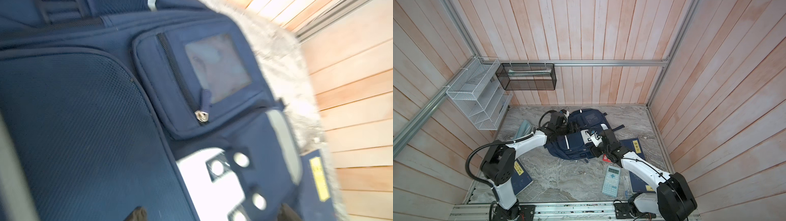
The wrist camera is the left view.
> How far is the bag at pixel (77, 117) displaced sideways from the gripper fingers (cm)?
Left: 9.6 cm.
> How far forward must the end effector still travel before its fingertips draw level with the bag at pixel (77, 117) (cm)?
5.1 cm.
